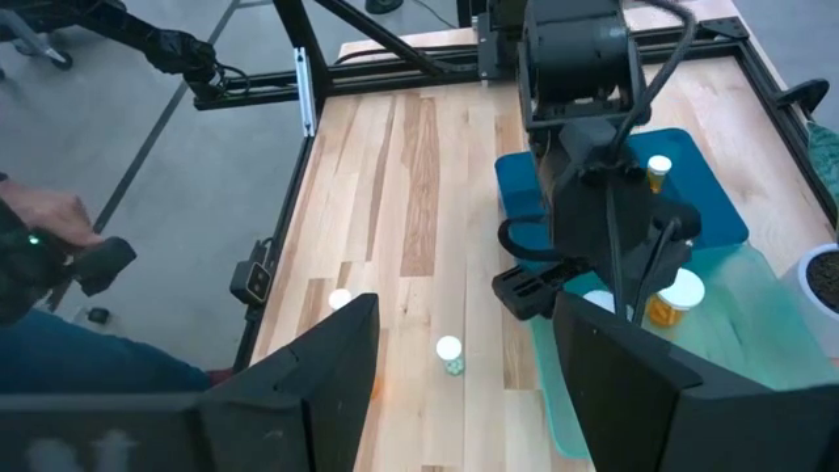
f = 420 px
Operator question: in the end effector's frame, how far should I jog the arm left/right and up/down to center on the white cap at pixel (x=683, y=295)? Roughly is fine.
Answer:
25 centimetres right / 15 centimetres down
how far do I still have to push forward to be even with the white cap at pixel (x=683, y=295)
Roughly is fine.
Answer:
29 centimetres
